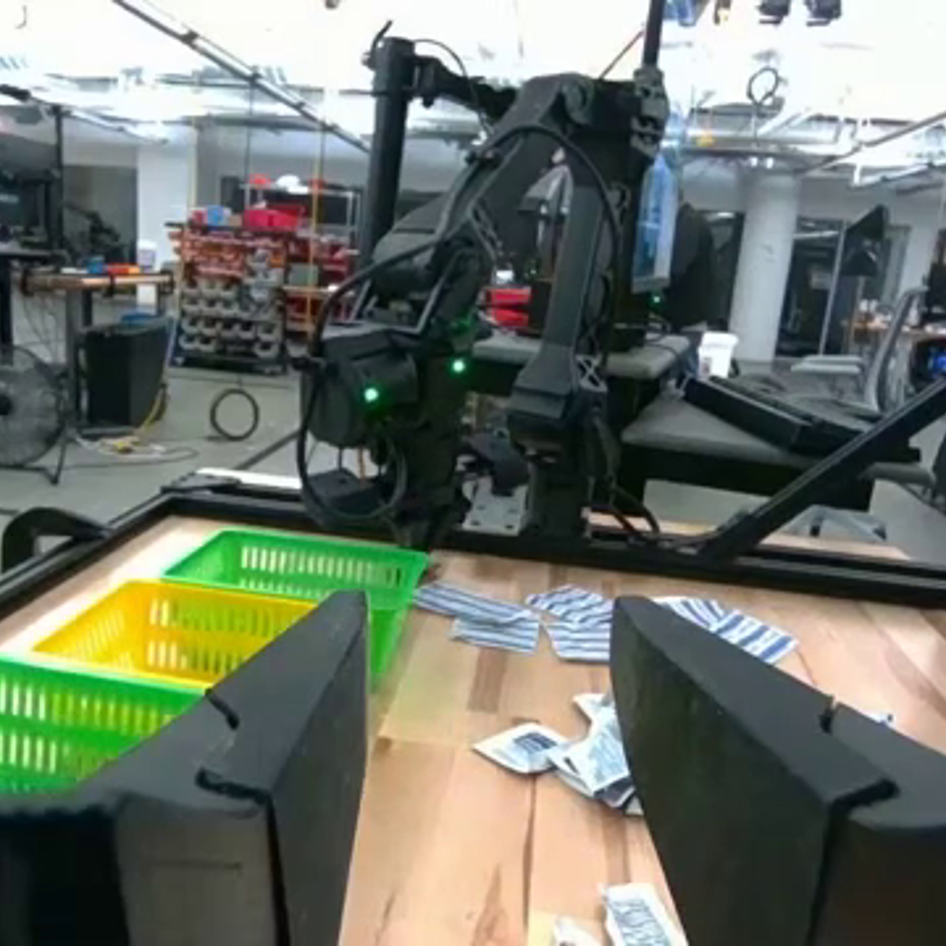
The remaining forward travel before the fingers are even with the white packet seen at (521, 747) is 0.271 m.
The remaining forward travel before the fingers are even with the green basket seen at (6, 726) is 0.229 m.
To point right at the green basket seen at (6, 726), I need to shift 0.201 m to the left and 0.187 m down.
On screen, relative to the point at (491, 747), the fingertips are higher.
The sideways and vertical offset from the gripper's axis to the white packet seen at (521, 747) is 0.042 m to the right and 0.231 m down.
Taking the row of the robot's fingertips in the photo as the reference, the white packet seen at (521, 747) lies below it.
